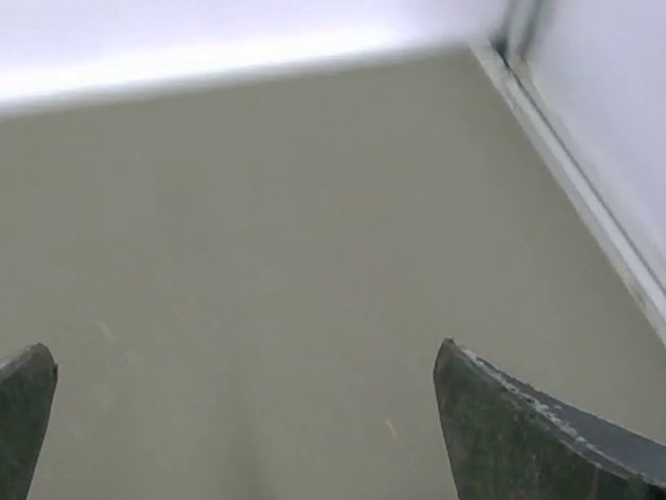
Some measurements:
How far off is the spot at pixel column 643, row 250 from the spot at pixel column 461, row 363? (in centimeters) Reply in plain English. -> ~35.6 centimetres
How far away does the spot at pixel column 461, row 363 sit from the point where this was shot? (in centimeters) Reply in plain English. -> Maybe 13.6 centimetres.
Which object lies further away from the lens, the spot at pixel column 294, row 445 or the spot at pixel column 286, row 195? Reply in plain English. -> I'd go with the spot at pixel column 286, row 195.
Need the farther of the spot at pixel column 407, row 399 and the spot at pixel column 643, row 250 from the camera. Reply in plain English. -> The spot at pixel column 643, row 250 is further.
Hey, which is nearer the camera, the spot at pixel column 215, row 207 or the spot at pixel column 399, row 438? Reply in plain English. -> The spot at pixel column 399, row 438, I think.
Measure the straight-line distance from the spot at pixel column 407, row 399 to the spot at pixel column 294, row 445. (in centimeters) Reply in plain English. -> About 6.9 centimetres.
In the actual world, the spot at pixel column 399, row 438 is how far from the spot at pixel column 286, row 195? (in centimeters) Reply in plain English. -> Estimated: 19.0 centimetres.
